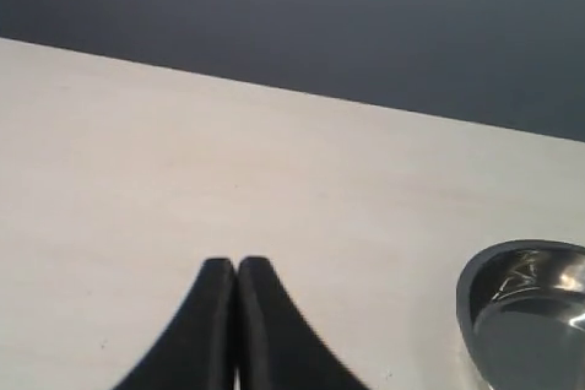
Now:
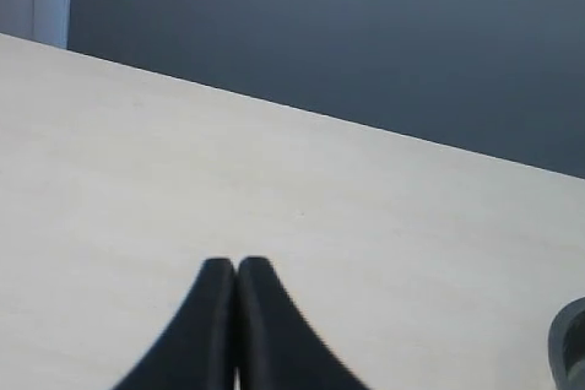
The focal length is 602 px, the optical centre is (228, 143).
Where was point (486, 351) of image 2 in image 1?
[403, 303]
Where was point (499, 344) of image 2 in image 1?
[416, 295]
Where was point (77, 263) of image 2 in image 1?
[10, 257]
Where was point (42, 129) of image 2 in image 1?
out of view
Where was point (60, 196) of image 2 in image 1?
out of view
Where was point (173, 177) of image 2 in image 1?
[105, 162]
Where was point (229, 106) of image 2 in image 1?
[161, 84]
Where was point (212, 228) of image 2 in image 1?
[145, 210]
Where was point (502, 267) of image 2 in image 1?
[420, 223]
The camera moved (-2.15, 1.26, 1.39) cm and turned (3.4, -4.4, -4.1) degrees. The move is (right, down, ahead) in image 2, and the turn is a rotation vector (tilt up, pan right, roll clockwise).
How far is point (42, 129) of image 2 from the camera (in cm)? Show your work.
In image 1: out of view, so can't triangulate
Estimated depth ≈ 54.9 cm
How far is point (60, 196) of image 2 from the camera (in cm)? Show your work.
In image 1: out of view, so can't triangulate
Estimated depth ≈ 46.5 cm
